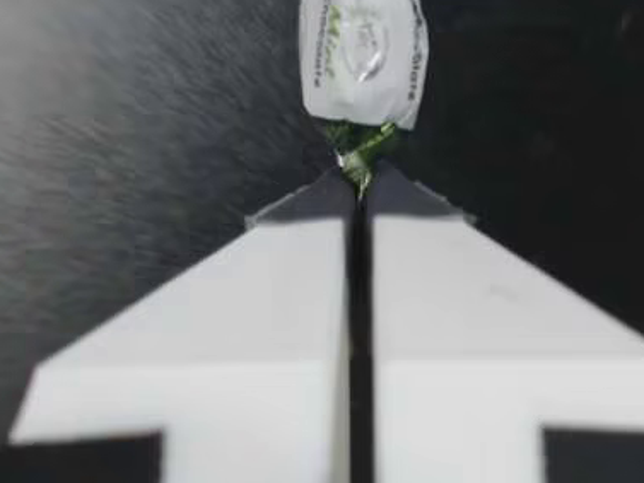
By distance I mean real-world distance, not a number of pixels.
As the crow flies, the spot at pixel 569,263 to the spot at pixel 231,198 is 7.1cm.
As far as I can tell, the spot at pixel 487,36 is 21.5cm from the camera.
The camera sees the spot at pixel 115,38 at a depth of 22.0cm.
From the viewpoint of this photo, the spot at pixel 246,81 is 22.0cm away.
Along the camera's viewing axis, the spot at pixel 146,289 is 23.1cm out.
